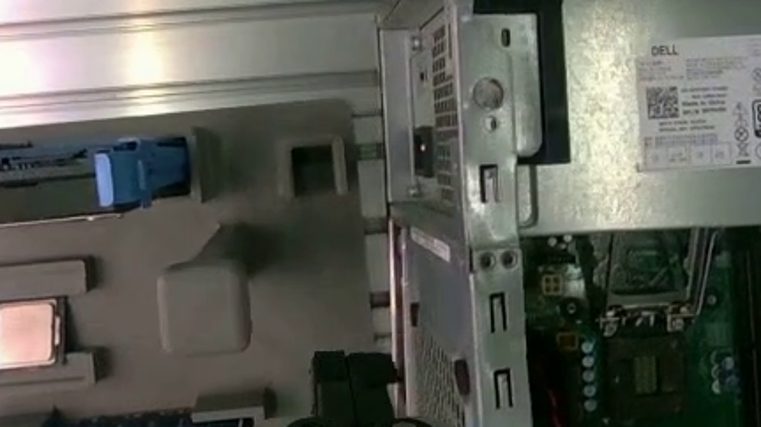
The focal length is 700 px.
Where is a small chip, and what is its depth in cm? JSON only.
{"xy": [27, 327], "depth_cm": 35.6}
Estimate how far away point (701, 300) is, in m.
0.356
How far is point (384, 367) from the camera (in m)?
0.155
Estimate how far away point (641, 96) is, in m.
0.223
